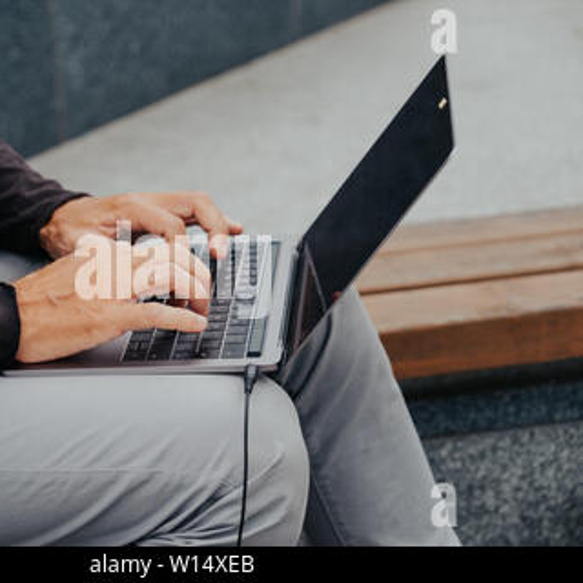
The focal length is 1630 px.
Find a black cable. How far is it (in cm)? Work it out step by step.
Pixel: (246, 443)
Edge pixels: (241, 545), (250, 365)
Size in the image = √((250 − 241)² + (545 − 365)²) = 180 px
True size ≈ 13.3 cm
Distance from the camera = focal length × true size / size in the image = 1630 × 13.3 / 180 = 120.4 cm
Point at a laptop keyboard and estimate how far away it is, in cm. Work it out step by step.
Pixel: (223, 316)
Edge pixels: (124, 361), (266, 248)
Size in the image = √((266 − 124)² + (361 − 248)²) = 181 px
True size ≈ 14.2 cm
Distance from the camera = focal length × true size / size in the image = 1630 × 14.2 / 181 = 127.9 cm
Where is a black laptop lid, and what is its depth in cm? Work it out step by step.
Pixel: (372, 201)
Edge pixels: (288, 350), (445, 59)
Size in the image = √((445 − 288)² + (350 − 59)²) = 331 px
True size ≈ 25.7 cm
Distance from the camera = focal length × true size / size in the image = 1630 × 25.7 / 331 = 126.6 cm
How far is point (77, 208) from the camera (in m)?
1.407
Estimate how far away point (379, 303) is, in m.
1.560
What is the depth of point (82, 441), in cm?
118.2
